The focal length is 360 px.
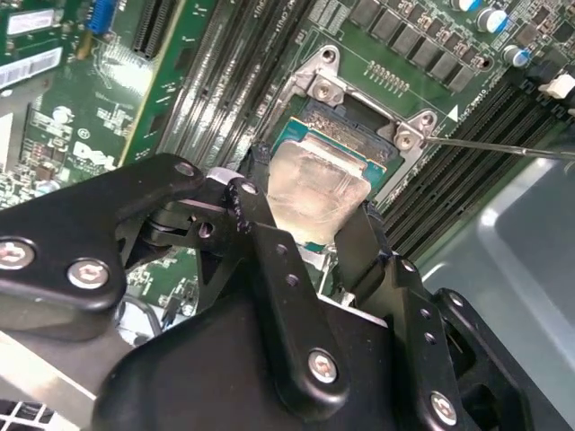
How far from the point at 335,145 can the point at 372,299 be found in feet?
0.20

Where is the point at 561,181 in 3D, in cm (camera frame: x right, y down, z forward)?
(13.2, -1.5, 16.9)

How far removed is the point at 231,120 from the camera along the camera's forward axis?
0.17 m

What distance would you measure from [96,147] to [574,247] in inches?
8.78

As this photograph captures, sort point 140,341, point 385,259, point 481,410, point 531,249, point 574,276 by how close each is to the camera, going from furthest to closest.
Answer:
point 140,341
point 531,249
point 574,276
point 385,259
point 481,410

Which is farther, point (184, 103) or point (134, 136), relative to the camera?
point (184, 103)

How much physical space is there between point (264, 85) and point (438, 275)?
14.5 cm

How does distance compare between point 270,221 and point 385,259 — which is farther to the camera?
point 385,259

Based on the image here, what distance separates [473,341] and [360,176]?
0.232 ft

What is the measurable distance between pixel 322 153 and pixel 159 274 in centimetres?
14.1

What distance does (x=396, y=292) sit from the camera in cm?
10.2

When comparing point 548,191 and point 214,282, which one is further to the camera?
point 548,191

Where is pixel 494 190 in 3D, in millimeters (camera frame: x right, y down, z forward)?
(112, -12, 190)

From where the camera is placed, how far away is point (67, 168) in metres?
0.18

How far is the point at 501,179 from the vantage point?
0.609 feet

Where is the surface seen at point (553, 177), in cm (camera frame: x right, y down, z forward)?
(13.2, -1.8, 17.3)

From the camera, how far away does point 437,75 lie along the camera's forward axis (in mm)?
152

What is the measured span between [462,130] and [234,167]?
0.368 ft

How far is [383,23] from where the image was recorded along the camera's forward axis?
14.2 cm

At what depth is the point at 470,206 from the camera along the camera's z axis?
193 mm

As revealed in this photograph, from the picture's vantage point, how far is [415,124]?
168 mm

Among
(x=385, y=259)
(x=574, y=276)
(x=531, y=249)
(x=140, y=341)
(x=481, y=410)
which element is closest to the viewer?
(x=481, y=410)

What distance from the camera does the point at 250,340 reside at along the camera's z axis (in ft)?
0.22
